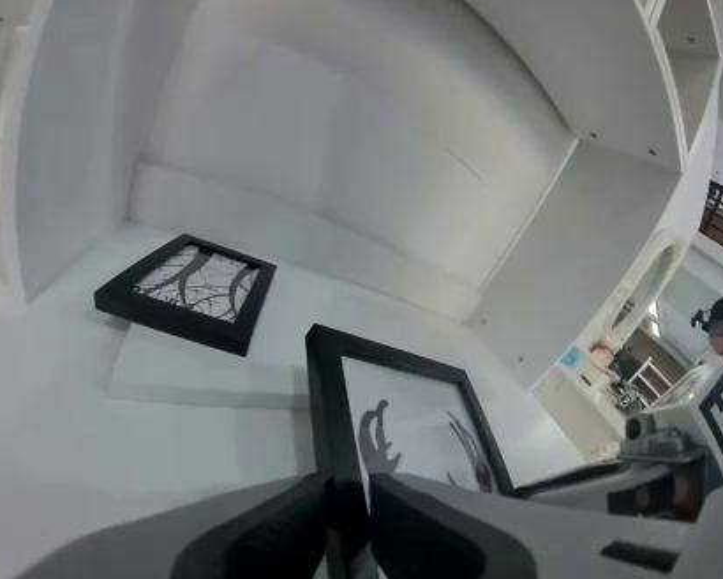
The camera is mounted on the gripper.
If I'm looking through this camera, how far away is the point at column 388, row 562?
about 0.065 m
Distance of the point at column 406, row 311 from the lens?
about 0.471 m
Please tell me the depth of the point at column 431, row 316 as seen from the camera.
about 0.529 m
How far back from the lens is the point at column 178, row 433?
about 0.113 m
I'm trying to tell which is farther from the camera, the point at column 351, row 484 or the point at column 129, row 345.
the point at column 129, row 345
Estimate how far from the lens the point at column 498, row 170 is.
about 0.489 m
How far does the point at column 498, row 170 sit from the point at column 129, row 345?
about 0.605 m
